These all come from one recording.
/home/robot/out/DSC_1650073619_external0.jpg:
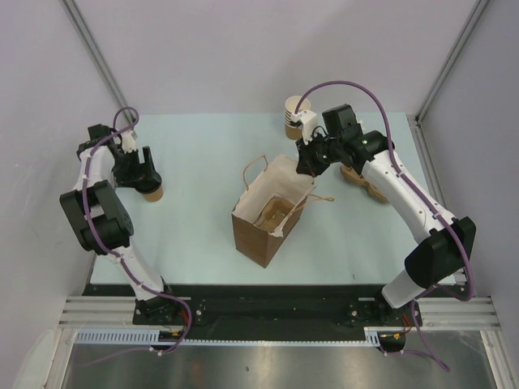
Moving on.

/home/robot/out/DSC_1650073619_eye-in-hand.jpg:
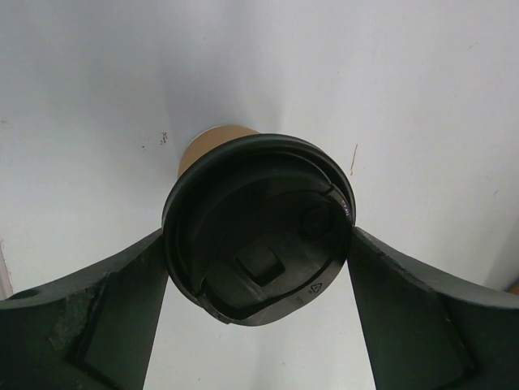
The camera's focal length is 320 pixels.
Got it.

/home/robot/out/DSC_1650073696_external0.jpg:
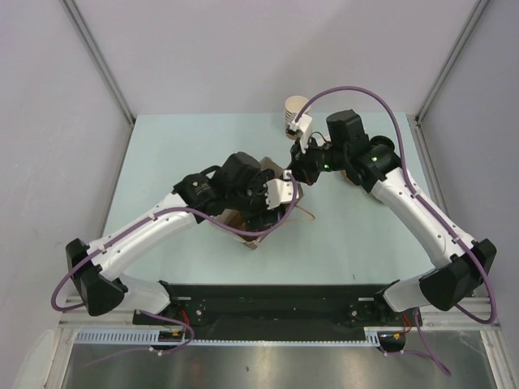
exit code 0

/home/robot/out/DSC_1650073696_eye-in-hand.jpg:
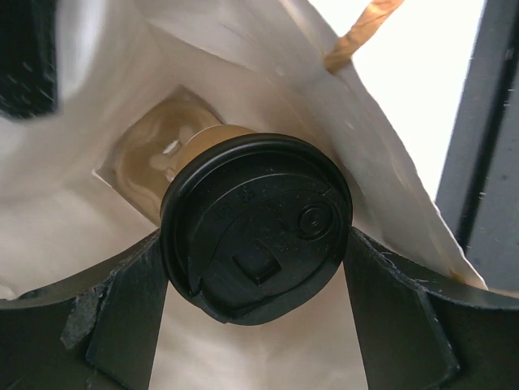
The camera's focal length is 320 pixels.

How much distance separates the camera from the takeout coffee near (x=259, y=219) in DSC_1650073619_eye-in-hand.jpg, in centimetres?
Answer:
The takeout coffee near (x=259, y=219) in DSC_1650073619_eye-in-hand.jpg appears at a camera distance of 11.8 cm.
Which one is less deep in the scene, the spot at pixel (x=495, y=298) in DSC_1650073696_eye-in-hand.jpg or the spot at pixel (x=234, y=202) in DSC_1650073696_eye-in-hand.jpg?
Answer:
Between the spot at pixel (x=495, y=298) in DSC_1650073696_eye-in-hand.jpg and the spot at pixel (x=234, y=202) in DSC_1650073696_eye-in-hand.jpg, the one more in the foreground is the spot at pixel (x=495, y=298) in DSC_1650073696_eye-in-hand.jpg.
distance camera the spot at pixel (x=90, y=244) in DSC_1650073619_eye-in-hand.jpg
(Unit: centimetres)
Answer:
The distance from the camera to the spot at pixel (x=90, y=244) in DSC_1650073619_eye-in-hand.jpg is 21.9 cm.
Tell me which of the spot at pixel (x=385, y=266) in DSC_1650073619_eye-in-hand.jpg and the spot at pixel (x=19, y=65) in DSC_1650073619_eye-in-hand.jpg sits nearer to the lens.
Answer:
Looking at the spot at pixel (x=385, y=266) in DSC_1650073619_eye-in-hand.jpg and the spot at pixel (x=19, y=65) in DSC_1650073619_eye-in-hand.jpg, what sits nearer the lens is the spot at pixel (x=385, y=266) in DSC_1650073619_eye-in-hand.jpg.
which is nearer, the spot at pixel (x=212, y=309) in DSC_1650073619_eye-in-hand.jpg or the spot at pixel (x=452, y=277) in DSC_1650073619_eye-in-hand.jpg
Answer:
Weighing the spot at pixel (x=212, y=309) in DSC_1650073619_eye-in-hand.jpg against the spot at pixel (x=452, y=277) in DSC_1650073619_eye-in-hand.jpg for camera distance, the nearer is the spot at pixel (x=452, y=277) in DSC_1650073619_eye-in-hand.jpg.
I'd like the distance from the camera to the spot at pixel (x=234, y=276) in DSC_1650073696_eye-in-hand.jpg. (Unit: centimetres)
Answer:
The distance between the lens and the spot at pixel (x=234, y=276) in DSC_1650073696_eye-in-hand.jpg is 13.3 cm.
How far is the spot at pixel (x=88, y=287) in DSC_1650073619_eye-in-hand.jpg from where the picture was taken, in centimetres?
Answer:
Measured from the camera, the spot at pixel (x=88, y=287) in DSC_1650073619_eye-in-hand.jpg is 8.0 cm away.
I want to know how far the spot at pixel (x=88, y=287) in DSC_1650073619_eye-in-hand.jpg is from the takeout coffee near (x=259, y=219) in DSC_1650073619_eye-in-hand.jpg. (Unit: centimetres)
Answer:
From the spot at pixel (x=88, y=287) in DSC_1650073619_eye-in-hand.jpg to the takeout coffee near (x=259, y=219) in DSC_1650073619_eye-in-hand.jpg it is 6.0 cm.
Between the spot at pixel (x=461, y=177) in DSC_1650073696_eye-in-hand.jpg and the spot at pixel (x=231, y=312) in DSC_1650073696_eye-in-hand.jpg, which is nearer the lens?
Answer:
Looking at the spot at pixel (x=231, y=312) in DSC_1650073696_eye-in-hand.jpg and the spot at pixel (x=461, y=177) in DSC_1650073696_eye-in-hand.jpg, what sits nearer the lens is the spot at pixel (x=231, y=312) in DSC_1650073696_eye-in-hand.jpg.
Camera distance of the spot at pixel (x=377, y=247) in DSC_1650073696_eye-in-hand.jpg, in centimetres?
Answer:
The estimated depth of the spot at pixel (x=377, y=247) in DSC_1650073696_eye-in-hand.jpg from the camera is 11.5 cm.
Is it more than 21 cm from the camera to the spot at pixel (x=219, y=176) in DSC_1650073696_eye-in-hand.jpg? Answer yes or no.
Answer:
No
